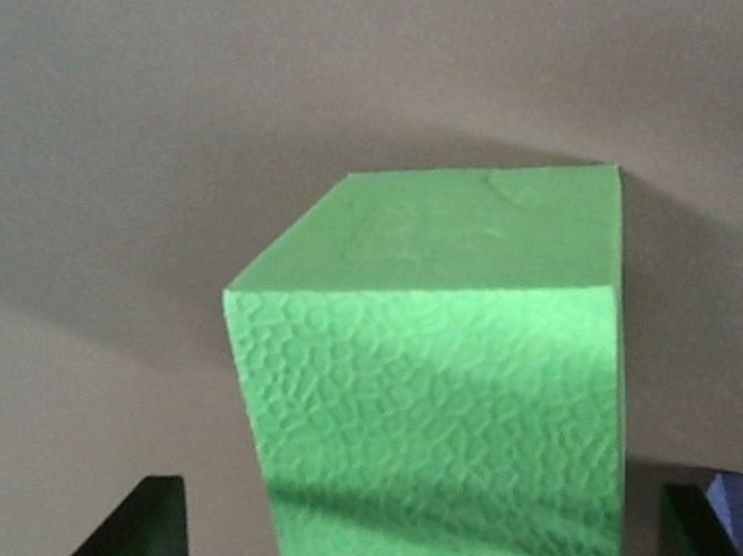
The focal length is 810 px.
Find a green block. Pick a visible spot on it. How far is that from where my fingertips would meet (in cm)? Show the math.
Where the fingertips would meet: at (423, 522), depth ≈ 16.4 cm
Green block: at (423, 333), depth ≈ 12.1 cm
Forward = object depth - fingertip depth = 12.1 - 16.4 = -4.3 cm
Right of the fingertips ≈ 0.3 cm
Down from the fingertips ≈ -4.5 cm
Total distance = √(forward² + right² + down²) = √((-4.3)² + 0.3² + (-4.5)²) = 6.2 cm
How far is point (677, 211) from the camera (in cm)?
17.0
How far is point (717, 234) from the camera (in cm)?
17.1
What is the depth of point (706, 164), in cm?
16.5
